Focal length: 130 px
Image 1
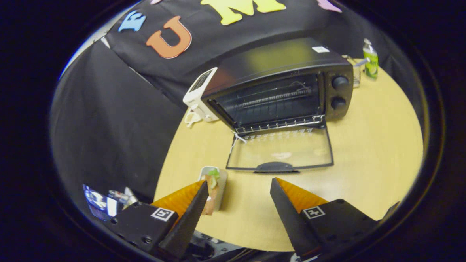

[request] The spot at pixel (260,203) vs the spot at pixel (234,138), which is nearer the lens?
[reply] The spot at pixel (260,203) is nearer.
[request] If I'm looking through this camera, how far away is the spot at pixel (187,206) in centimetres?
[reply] Maybe 8.2 cm.
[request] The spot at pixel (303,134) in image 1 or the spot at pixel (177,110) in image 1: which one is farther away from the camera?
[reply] The spot at pixel (177,110) in image 1 is farther.
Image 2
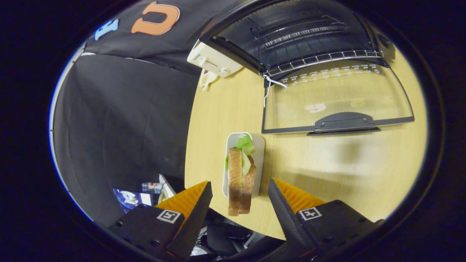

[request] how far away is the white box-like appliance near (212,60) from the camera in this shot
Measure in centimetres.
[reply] 28.6 cm, roughly.
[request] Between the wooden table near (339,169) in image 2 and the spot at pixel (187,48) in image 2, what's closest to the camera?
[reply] The closer one is the wooden table near (339,169) in image 2.
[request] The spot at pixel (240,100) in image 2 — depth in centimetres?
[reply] That's 32.5 cm.
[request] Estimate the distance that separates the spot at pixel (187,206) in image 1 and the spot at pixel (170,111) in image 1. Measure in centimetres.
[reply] ~98.1 cm
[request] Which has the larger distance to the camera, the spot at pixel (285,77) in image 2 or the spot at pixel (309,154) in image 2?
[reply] The spot at pixel (285,77) in image 2, by depth.
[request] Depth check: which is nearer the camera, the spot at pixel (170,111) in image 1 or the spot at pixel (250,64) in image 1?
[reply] Should be the spot at pixel (250,64) in image 1.
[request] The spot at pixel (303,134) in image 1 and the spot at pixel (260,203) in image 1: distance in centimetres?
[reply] My estimate is 22.0 cm.
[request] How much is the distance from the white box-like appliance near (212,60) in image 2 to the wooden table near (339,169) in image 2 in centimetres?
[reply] I get 38.6 cm.
